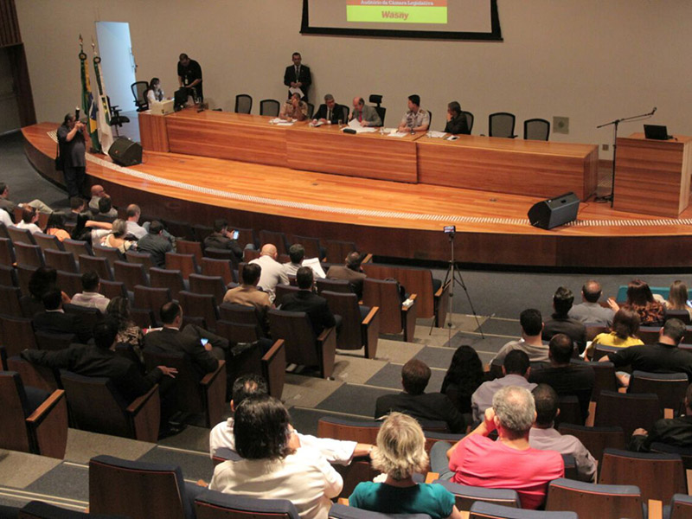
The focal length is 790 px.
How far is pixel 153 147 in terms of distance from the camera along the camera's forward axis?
34.9 feet

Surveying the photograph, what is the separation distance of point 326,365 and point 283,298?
517mm

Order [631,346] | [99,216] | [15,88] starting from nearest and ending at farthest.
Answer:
1. [631,346]
2. [99,216]
3. [15,88]

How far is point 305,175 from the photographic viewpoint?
9.45 metres

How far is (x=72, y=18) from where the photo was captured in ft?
44.6

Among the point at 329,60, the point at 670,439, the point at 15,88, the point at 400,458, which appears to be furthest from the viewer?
the point at 15,88

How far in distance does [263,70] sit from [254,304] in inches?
301

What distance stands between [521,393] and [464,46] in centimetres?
823

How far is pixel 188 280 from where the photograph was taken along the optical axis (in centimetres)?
619

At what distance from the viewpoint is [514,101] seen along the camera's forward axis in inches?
404

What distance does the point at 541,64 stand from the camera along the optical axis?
995cm

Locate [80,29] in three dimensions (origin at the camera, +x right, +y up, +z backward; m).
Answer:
(-4.57, 3.96, -13.59)

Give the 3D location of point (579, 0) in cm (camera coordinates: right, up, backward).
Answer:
(280, 310, -943)

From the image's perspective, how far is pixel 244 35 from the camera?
12062 mm

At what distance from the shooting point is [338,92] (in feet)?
37.8

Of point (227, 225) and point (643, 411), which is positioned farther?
point (227, 225)

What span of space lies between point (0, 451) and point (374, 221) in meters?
4.58

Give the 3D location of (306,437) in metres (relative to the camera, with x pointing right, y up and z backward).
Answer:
(-0.15, -0.67, -2.97)

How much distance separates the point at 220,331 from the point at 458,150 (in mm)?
4480

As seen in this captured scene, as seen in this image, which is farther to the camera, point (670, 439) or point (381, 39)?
point (381, 39)

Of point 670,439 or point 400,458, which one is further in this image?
point 670,439

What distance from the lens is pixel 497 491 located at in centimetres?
272

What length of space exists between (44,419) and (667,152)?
5766 mm
